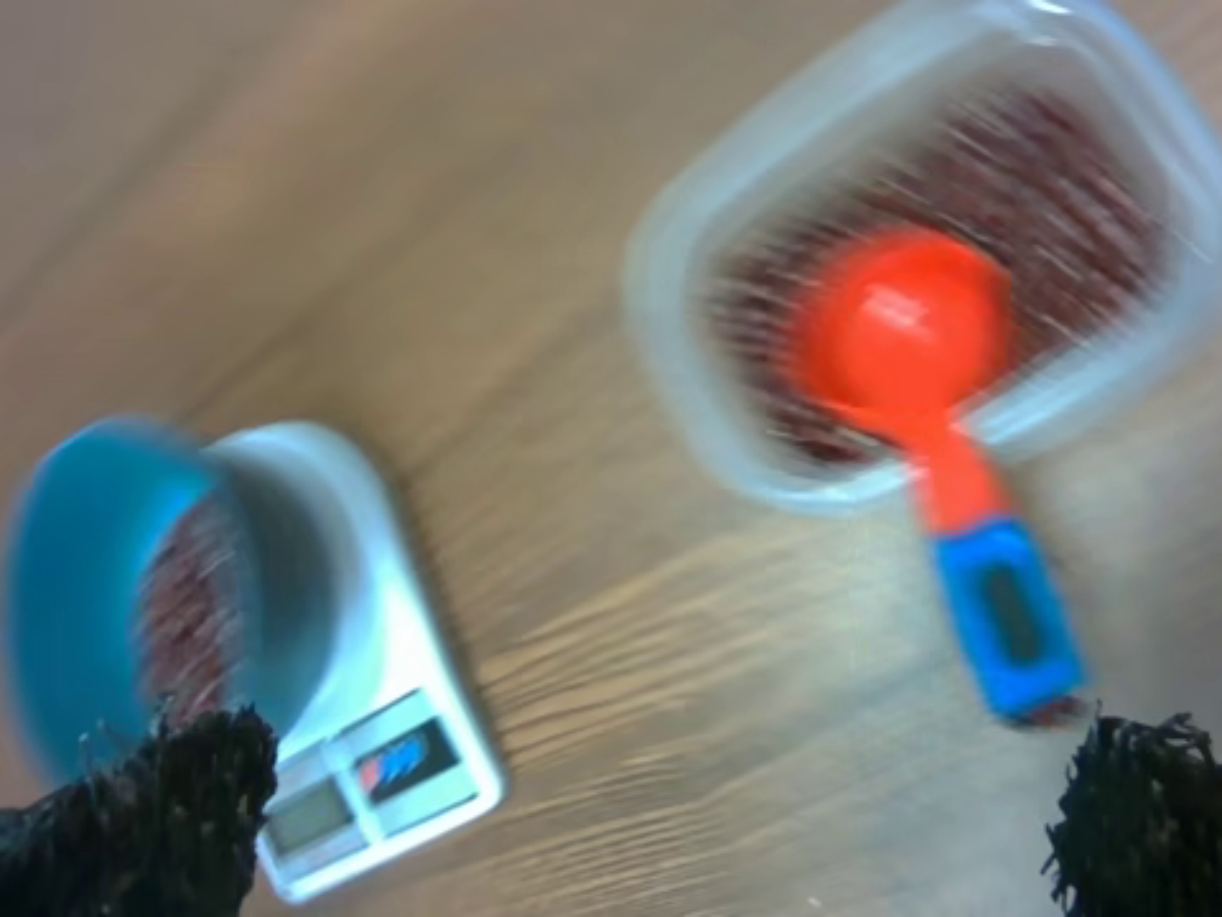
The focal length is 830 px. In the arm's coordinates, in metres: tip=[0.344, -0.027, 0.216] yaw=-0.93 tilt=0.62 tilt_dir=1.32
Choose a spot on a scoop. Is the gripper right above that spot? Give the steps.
Scoop: pixel (902, 317)
Where the gripper would land: (936, 571)
Gap right in the image ~ -0.004 m
Gap up in the image ~ 0.084 m
Image right, in the arm's axes = (cos(yaw), sin(yaw)) = (cos(-0.93), sin(-0.93)) = (0.598, -0.802)
Image up, in the arm's axes = (-sin(yaw), cos(yaw)) = (0.802, 0.598)
Move = gap right * image right + gap up * image up = -0.004 * (0.598, -0.802) + 0.084 * (0.802, 0.598) = (0.065, 0.053) m
New position = tip + move = (0.344, -0.027) + (0.065, 0.053) = (0.409, 0.026) m
Length of the move = sqrt(0.065**2 + 0.053**2) = 0.084 m
Lined up (within 0.02 m)? 0.084 >= 0.02, so no
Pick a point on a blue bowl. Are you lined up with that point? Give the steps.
Blue bowl: pixel (128, 475)
Where the gripper would land: (936, 571)
Gap right in the image ~ -0.356 m
Gap up in the image ~ 0.035 m
Image right, in the arm's axes = (cos(yaw), sin(yaw)) = (cos(-0.93), sin(-0.93)) = (0.598, -0.802)
Image up, in the arm's axes = (-sin(yaw), cos(yaw)) = (0.802, 0.598)
Move = gap right * image right + gap up * image up = -0.356 * (0.598, -0.802) + 0.035 * (0.802, 0.598) = (-0.185, 0.306) m
New position = tip + move = (0.344, -0.027) + (-0.185, 0.306) = (0.159, 0.279) m
Length of the move = sqrt((-0.185)**2 + 0.306**2) = 0.358 m
Lined up (within 0.02 m)? 0.358 >= 0.02, so no
